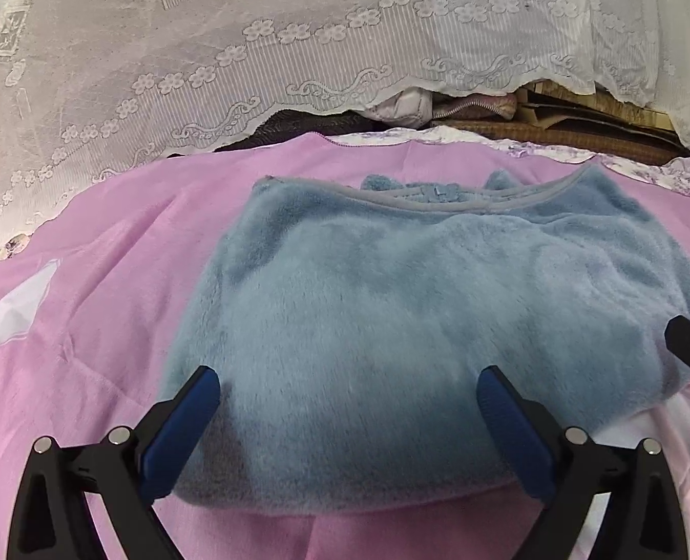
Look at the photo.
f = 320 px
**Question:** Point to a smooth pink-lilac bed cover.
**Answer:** (110, 305)

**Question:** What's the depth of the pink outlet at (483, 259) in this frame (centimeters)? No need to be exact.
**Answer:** pink outlet not found

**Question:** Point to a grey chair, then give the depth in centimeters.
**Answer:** can't see any grey chair

